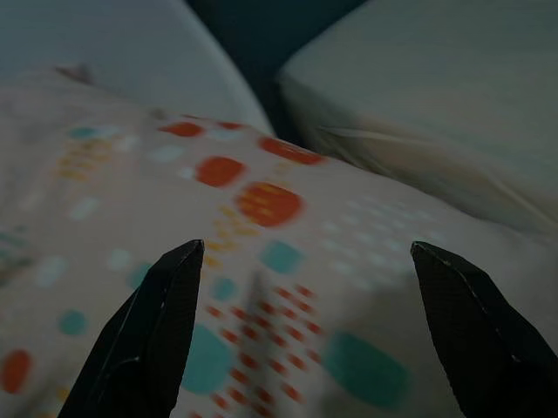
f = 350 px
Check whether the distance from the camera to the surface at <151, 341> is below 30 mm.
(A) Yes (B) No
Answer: (B) No
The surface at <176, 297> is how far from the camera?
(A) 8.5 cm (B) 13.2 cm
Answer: (A) 8.5 cm
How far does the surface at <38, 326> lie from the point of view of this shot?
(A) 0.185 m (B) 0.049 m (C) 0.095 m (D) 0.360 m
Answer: (A) 0.185 m
